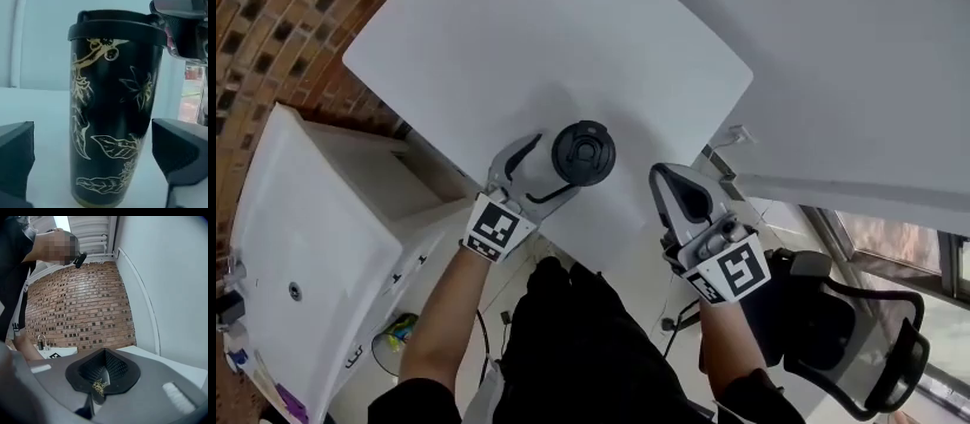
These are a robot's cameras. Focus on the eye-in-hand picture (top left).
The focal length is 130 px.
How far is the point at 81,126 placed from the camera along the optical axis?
0.108 m

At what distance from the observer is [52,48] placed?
520 millimetres

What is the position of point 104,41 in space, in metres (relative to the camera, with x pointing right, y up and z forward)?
(0.001, 0.037, 0.073)

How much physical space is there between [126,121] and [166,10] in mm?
159

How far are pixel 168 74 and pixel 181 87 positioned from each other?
0.460 ft

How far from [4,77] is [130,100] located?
616mm

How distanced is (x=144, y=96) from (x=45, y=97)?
455 millimetres

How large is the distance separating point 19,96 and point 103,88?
1.500 feet

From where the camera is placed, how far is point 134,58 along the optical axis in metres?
0.078

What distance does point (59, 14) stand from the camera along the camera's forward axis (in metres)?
0.470

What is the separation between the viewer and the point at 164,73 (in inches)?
29.86

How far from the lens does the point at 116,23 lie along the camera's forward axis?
78 mm

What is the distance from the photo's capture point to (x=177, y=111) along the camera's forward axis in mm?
878

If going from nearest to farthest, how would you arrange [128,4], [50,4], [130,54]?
[130,54], [50,4], [128,4]

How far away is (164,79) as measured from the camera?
770mm

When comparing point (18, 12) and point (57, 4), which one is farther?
point (57, 4)

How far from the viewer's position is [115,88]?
8.5 centimetres

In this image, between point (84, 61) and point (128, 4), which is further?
point (128, 4)

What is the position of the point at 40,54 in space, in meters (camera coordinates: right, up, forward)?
(-0.286, 0.209, 0.513)

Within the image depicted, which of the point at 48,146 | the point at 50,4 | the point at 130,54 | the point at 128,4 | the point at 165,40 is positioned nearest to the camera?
the point at 130,54

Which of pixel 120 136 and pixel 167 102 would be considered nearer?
pixel 120 136

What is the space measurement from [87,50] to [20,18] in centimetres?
57.3

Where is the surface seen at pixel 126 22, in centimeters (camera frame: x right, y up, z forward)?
(1.8, 5.7, 8.1)
